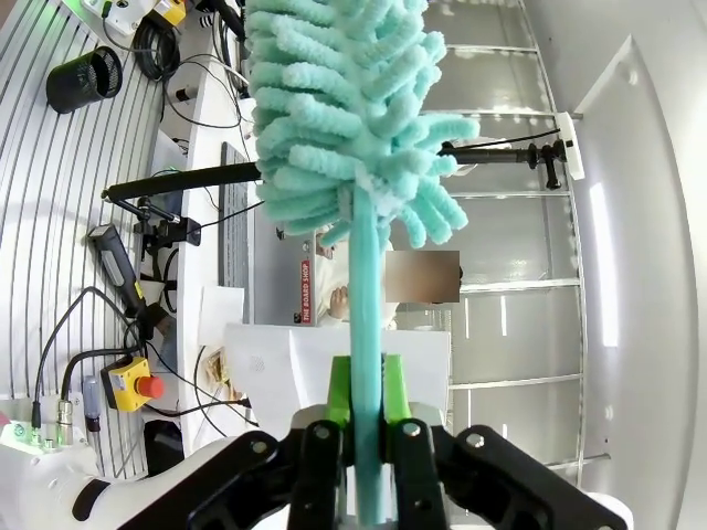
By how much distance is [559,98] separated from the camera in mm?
2572

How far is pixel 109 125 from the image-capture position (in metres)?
0.58

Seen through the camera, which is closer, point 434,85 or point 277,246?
point 277,246

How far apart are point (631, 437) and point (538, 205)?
157.3 centimetres

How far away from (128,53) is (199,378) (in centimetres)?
64.0

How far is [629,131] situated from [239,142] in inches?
83.32

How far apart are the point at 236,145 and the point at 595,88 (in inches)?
92.13

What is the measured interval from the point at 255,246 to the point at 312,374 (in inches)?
19.88

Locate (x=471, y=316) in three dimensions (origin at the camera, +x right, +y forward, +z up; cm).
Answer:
(68.9, 241.1, -21.3)

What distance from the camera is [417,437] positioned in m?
0.10

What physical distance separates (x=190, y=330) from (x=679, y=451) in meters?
2.12

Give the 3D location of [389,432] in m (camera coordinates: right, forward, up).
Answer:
(0.008, 0.109, -0.043)

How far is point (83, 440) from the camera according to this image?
40.9 centimetres

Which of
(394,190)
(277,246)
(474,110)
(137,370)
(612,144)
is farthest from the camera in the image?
(474,110)

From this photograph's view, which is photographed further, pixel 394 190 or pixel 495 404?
pixel 495 404

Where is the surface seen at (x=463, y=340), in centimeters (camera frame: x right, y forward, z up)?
(64.0, 240.4, -36.4)

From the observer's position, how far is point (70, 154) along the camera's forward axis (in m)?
0.48

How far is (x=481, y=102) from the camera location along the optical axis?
263.9 cm

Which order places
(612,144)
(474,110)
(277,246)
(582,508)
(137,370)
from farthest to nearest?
(474,110)
(612,144)
(277,246)
(137,370)
(582,508)

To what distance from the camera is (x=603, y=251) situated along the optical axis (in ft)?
7.29

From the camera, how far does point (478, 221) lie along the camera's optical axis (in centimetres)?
246.4

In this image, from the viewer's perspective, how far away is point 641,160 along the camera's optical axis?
1.74 meters

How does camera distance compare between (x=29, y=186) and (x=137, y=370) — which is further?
(x=137, y=370)
